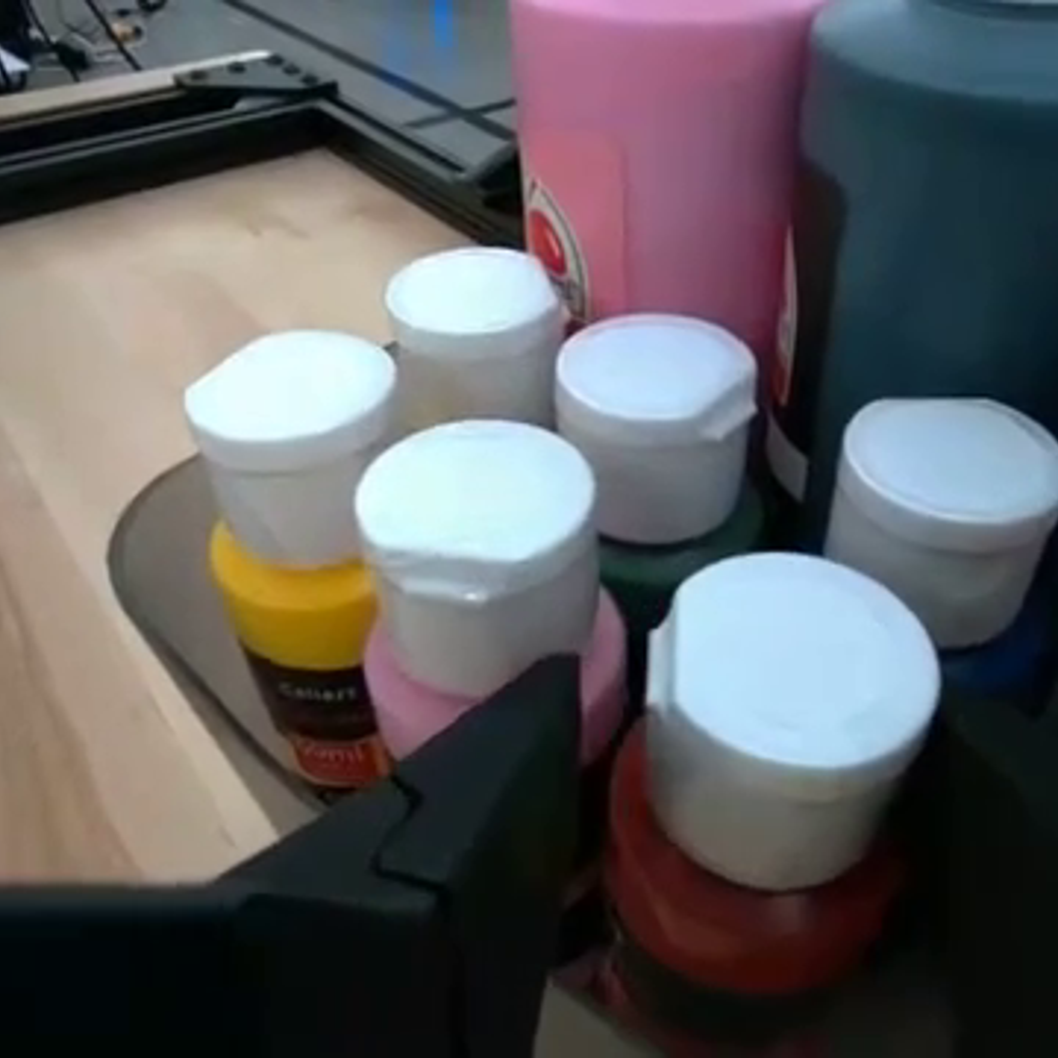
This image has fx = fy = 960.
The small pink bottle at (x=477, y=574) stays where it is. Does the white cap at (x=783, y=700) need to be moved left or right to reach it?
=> left
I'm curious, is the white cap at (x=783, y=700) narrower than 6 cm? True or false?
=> true
